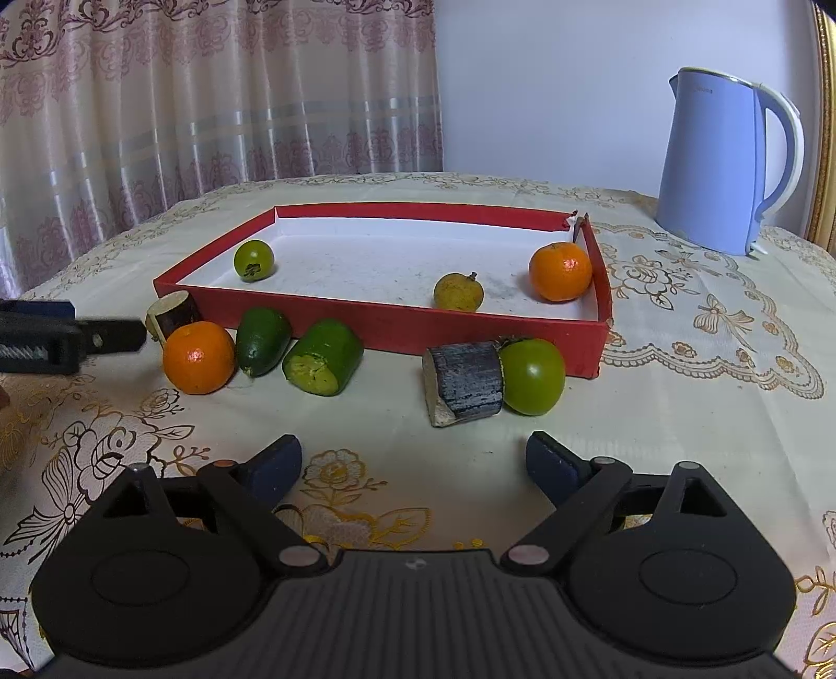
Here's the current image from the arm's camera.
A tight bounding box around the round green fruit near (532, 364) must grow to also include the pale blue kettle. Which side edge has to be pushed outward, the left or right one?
right

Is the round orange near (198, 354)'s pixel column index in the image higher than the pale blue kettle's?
no

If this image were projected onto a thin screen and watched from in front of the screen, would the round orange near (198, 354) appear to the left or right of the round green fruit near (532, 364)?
left

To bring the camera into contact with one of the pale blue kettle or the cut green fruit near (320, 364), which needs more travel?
the pale blue kettle

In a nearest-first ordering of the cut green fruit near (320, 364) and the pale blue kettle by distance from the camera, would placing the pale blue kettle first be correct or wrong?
wrong

